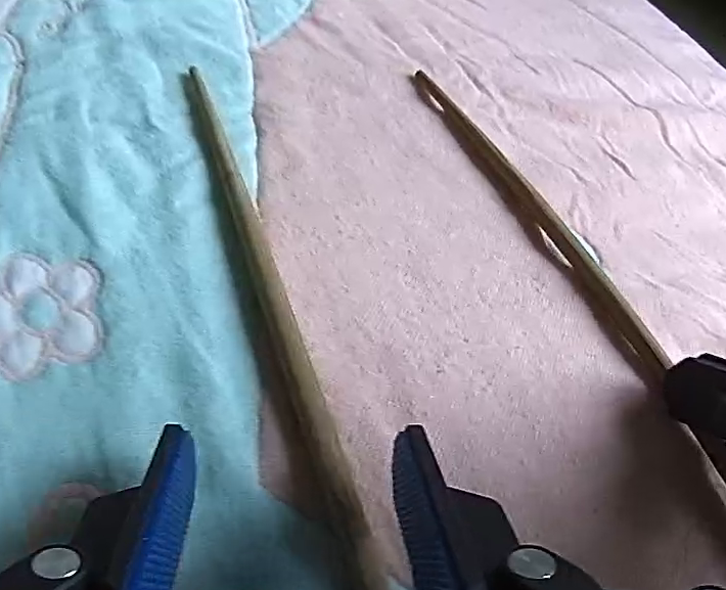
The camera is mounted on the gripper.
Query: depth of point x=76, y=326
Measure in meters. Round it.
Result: 0.15 meters
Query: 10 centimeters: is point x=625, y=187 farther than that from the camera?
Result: yes
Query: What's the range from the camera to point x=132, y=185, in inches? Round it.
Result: 7 inches
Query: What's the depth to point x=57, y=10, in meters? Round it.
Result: 0.25 meters
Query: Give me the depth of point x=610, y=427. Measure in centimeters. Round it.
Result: 17 centimeters
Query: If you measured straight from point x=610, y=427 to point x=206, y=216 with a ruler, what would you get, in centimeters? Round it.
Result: 14 centimeters
